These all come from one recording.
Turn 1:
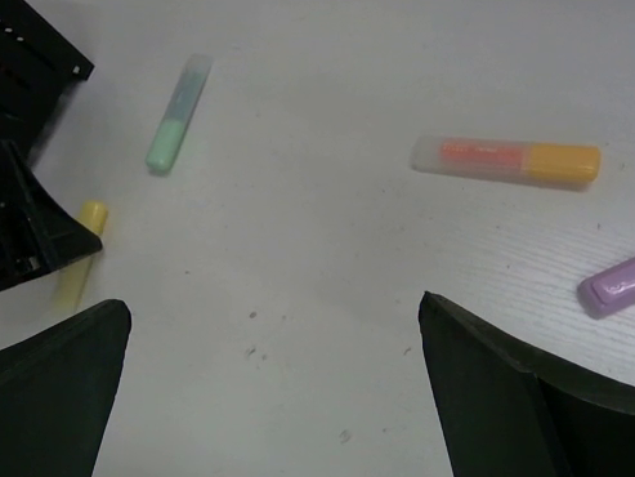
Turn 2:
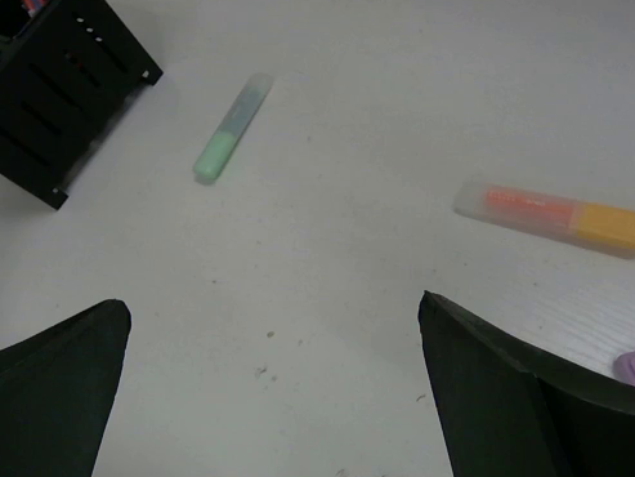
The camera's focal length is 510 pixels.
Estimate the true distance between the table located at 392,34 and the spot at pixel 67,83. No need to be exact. They're about 30 centimetres apart.
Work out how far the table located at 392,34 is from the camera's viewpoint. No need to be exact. The table located at 392,34 sits about 46 centimetres away.
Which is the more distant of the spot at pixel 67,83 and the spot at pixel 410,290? It would be the spot at pixel 67,83.
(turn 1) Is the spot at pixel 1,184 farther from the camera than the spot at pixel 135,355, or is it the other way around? It's the spot at pixel 135,355.
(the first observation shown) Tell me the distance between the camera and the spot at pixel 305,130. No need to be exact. I'd say 42 centimetres.
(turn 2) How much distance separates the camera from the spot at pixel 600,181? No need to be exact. 35 centimetres or so.
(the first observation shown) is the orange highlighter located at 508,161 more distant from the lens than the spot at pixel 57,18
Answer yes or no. no
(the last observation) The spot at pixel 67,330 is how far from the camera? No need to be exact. I'd estimate 11 centimetres.
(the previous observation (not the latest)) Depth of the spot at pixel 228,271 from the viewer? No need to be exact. Looks like 40 centimetres.
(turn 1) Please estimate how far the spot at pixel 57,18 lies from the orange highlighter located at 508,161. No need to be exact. Close to 52 centimetres.
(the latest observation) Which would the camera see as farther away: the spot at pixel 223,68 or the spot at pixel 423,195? The spot at pixel 223,68 is deeper.
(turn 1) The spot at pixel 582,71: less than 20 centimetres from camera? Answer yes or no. no
